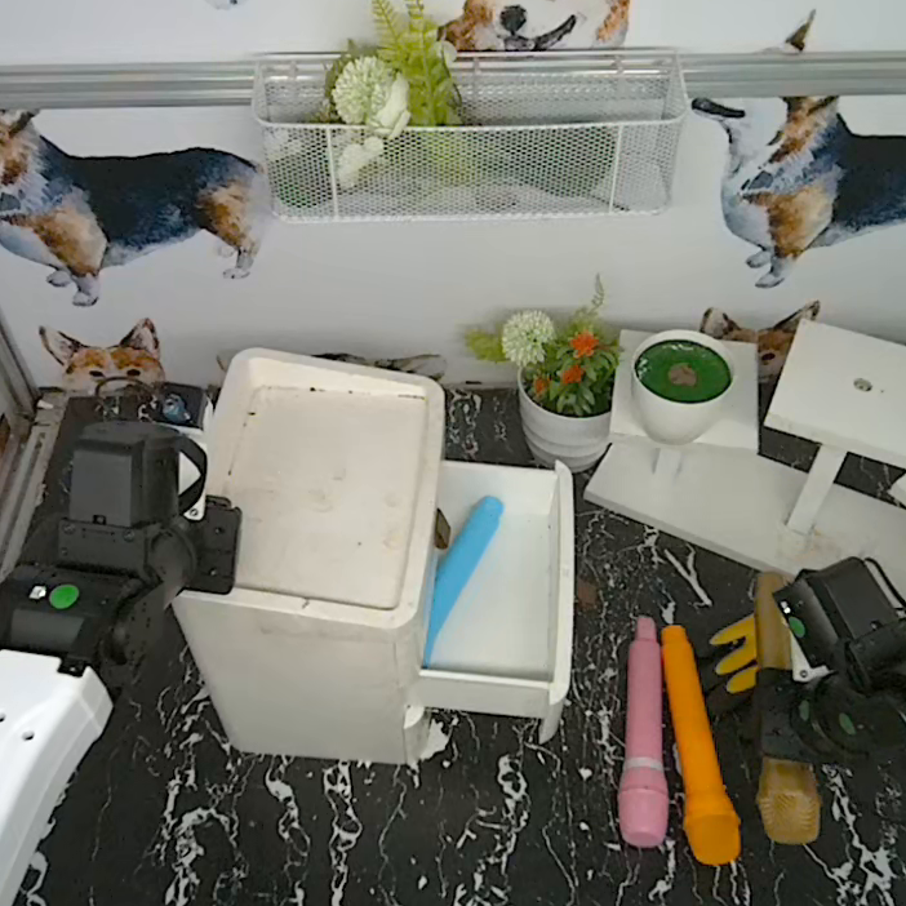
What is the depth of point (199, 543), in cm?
68.0
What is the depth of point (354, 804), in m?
0.898
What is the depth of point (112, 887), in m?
0.852
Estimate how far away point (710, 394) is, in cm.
90.9
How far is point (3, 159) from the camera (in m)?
1.017
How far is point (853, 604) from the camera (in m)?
0.635
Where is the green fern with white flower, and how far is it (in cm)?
(372, 103), 83.5 cm
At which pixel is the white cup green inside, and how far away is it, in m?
(680, 381), 0.925 m
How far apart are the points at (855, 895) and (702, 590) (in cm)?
32.6
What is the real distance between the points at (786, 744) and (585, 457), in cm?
46.7
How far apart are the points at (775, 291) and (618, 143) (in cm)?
39.5
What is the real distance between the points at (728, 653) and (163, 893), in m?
0.584
